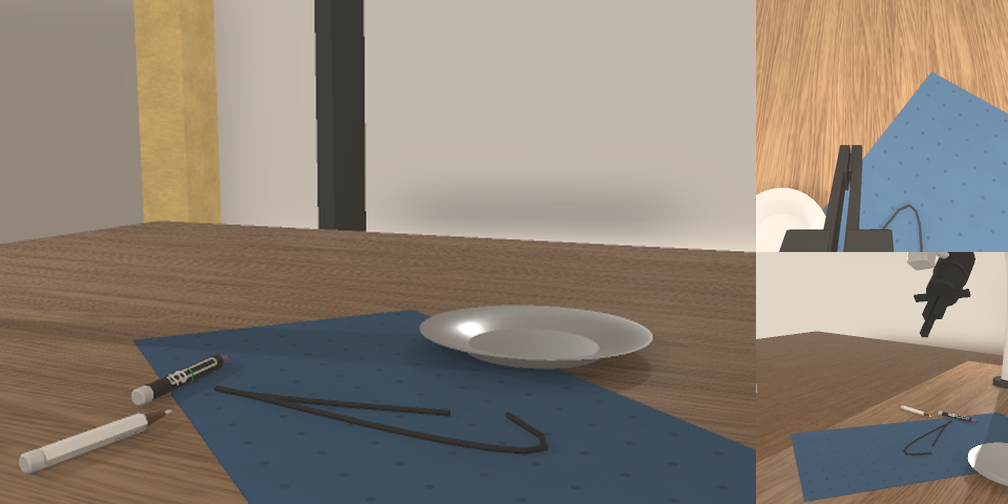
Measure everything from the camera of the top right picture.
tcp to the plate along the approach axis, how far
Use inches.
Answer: 4.7 inches ahead.
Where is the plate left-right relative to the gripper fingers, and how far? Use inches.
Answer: Probably 5.5 inches left.
